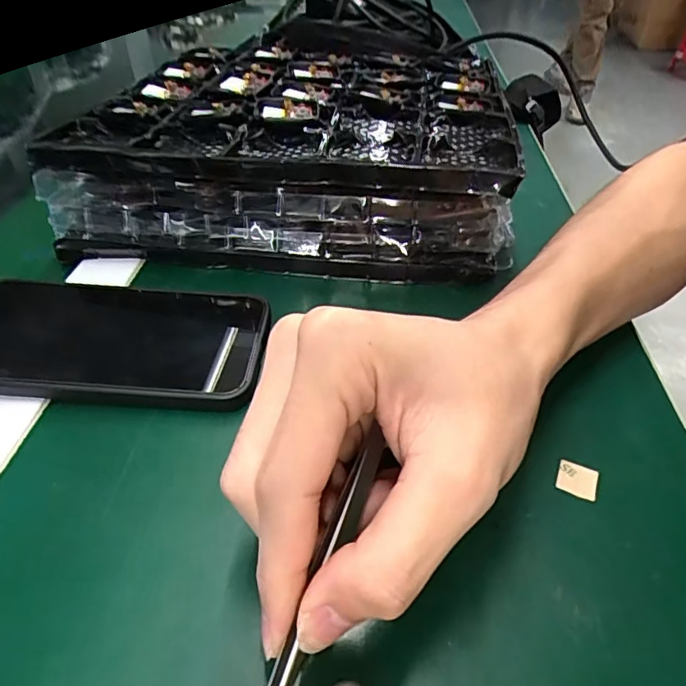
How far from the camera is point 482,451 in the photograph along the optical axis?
0.494 feet

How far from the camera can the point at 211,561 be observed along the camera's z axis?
0.613ft

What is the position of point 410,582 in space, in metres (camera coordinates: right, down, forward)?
(0.018, 0.064, 0.135)

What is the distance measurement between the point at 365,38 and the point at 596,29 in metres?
2.001

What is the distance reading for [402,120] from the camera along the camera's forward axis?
0.337 metres

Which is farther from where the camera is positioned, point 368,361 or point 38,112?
point 38,112

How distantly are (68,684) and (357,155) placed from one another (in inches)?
10.91

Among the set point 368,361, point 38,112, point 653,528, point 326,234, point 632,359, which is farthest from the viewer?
point 38,112

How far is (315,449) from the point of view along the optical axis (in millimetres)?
144

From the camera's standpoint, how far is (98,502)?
8.02 inches

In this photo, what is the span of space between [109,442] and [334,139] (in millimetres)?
214

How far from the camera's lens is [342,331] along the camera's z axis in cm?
15.1

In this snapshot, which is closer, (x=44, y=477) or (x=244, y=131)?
(x=44, y=477)

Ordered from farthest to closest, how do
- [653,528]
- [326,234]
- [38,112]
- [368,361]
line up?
1. [38,112]
2. [326,234]
3. [653,528]
4. [368,361]

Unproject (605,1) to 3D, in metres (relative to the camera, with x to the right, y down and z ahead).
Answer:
(1.004, -1.305, 1.932)

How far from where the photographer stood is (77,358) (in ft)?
0.808

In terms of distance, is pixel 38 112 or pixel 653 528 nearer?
pixel 653 528

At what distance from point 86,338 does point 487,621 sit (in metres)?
0.220

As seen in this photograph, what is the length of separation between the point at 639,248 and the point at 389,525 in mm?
205

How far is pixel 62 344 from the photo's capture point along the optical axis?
9.91 inches

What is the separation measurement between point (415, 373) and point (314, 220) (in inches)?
6.46

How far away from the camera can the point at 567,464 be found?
21.8 centimetres

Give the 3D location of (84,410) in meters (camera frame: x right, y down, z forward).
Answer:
(-0.121, 0.032, 0.237)
